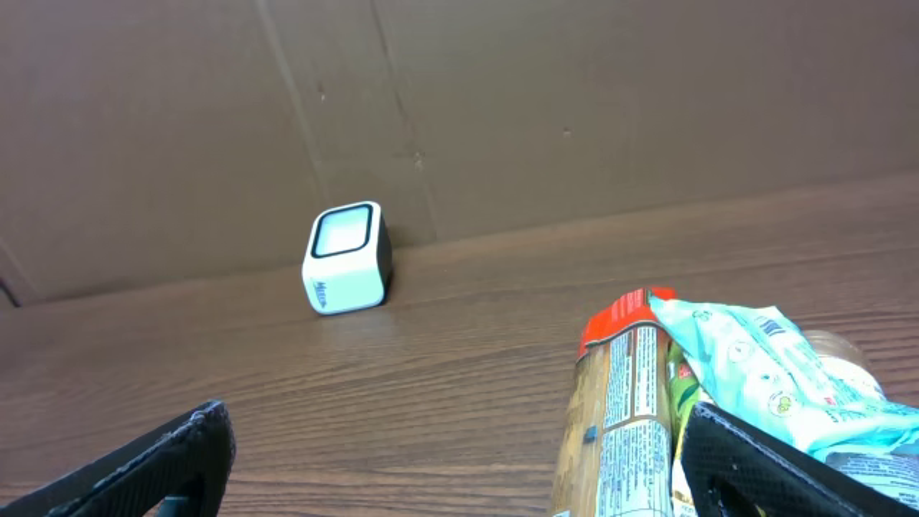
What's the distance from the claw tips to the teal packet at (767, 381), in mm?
178 mm
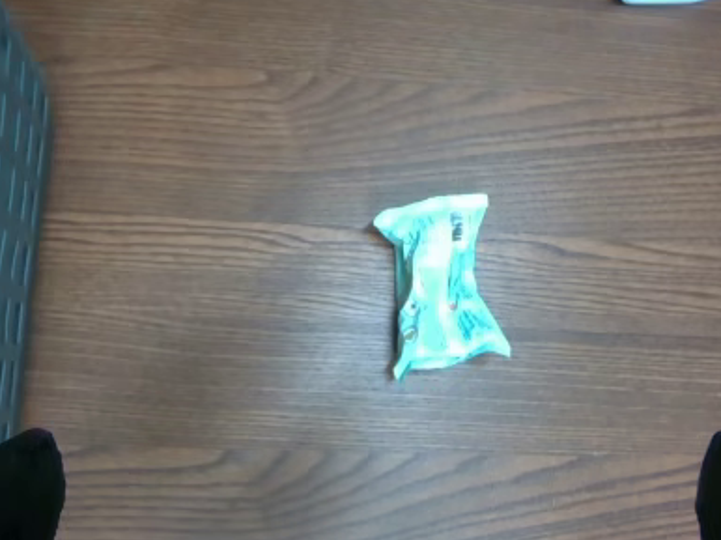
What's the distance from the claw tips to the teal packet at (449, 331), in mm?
334 mm
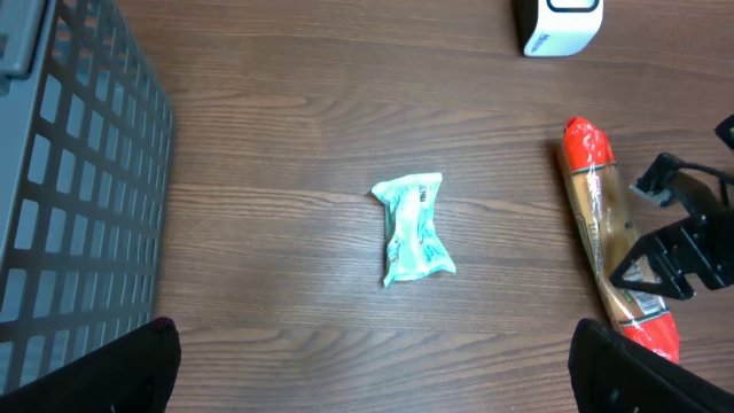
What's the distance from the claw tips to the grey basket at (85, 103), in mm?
260 mm
